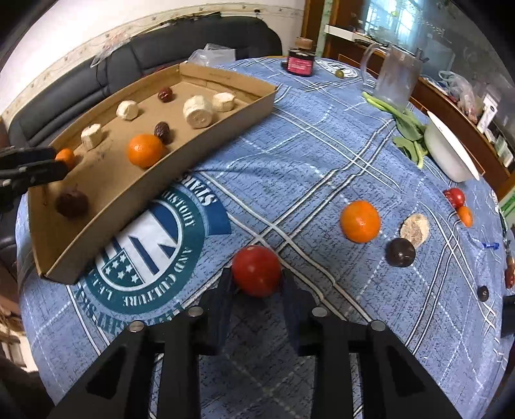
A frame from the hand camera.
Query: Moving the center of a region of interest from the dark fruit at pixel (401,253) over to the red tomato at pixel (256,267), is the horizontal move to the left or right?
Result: left
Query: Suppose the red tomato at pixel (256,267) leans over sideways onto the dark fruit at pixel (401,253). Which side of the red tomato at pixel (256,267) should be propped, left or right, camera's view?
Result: right
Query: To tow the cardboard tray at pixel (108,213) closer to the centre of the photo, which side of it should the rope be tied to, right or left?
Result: right
